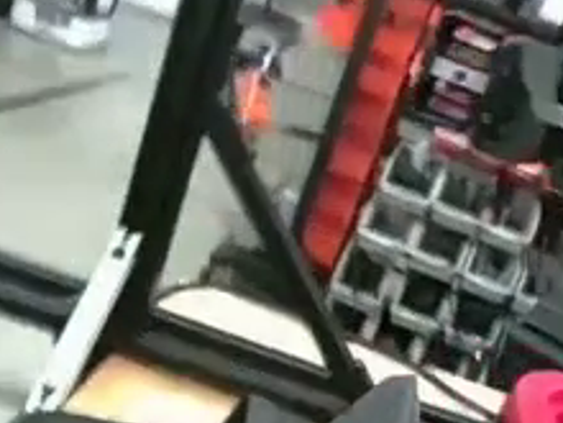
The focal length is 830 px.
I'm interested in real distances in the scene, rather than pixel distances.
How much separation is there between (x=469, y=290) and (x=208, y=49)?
1.78 m

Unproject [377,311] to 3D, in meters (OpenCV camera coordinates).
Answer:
(0.277, 0.283, 2.336)

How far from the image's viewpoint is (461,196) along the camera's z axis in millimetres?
2249

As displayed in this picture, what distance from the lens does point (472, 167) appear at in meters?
2.25

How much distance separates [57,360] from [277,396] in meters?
0.17

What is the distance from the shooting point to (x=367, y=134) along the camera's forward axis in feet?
8.14

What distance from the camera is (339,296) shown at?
2.37m

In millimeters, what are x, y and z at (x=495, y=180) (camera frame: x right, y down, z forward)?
(595, -86, 2249)

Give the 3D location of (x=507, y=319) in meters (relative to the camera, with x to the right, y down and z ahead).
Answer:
(0.642, 0.304, 2.270)

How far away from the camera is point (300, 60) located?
8.920 feet

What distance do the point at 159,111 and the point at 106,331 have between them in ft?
0.59

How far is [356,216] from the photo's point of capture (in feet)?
8.05

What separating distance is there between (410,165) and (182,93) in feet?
5.57

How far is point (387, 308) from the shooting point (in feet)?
7.62

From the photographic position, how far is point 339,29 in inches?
101.69

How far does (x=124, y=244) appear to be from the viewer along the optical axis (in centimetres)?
67.8
